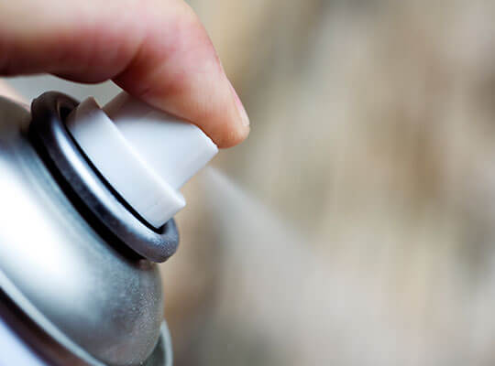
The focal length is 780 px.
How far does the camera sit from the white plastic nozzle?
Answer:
11.9cm.
